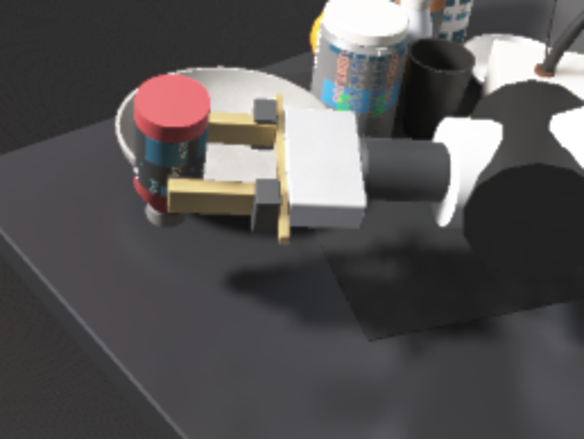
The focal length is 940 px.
nearer item, the bottle located at (168, 141) vs the jar located at (361, 59) = bottle
nearer item, the surface at (496, 12) vs the cup located at (433, 87) = cup located at (433, 87)
nearer item, the surface at (222, 78) vs the surface at (16, 96) = surface at (222, 78)
the surface at (533, 73) observed depth (inches) = 34.3
camera depth of the surface at (431, 59) (inches) = 36.7
depth of the surface at (229, 175) (inches) = 33.8
